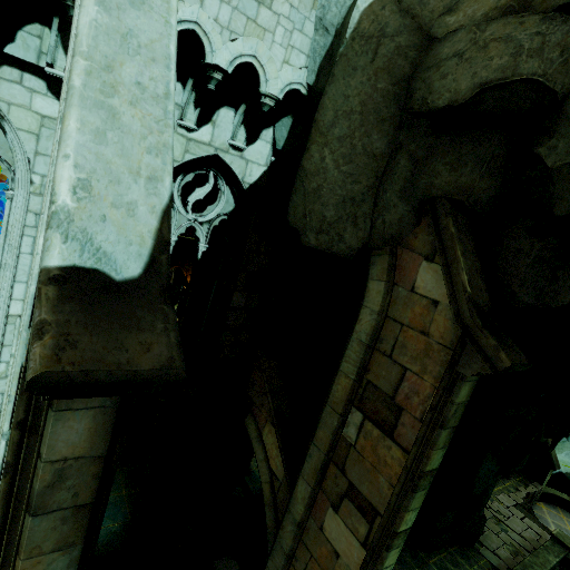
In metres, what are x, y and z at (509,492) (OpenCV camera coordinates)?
(13.45, 12.45, 23.49)

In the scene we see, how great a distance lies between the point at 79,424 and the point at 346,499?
6423mm

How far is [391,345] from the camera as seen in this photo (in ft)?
23.0

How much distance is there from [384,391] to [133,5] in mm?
6897

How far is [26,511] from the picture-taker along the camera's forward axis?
8.66ft

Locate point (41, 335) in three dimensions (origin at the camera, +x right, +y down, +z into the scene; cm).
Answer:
(-135, 28, 189)

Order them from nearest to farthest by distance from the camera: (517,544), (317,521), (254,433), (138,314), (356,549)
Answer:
(138,314) < (356,549) < (317,521) < (254,433) < (517,544)

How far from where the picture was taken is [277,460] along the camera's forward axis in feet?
30.1

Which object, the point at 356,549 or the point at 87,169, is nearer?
the point at 87,169

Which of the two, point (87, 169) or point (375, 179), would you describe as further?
point (375, 179)

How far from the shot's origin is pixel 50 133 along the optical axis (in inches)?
240

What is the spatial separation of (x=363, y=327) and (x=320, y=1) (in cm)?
661

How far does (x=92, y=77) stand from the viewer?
2.69 m

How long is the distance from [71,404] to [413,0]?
25.5 feet

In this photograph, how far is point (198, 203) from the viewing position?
43.4 ft

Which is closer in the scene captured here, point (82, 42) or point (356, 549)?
point (82, 42)

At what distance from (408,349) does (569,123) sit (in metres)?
4.16

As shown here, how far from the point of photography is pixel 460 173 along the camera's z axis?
6185mm

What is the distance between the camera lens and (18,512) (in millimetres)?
2680

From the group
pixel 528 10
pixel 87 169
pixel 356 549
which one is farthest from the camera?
pixel 356 549

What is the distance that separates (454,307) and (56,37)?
7.91 m

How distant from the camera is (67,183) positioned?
2.38 metres

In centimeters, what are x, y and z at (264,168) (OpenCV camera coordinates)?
(-52, -287, 855)
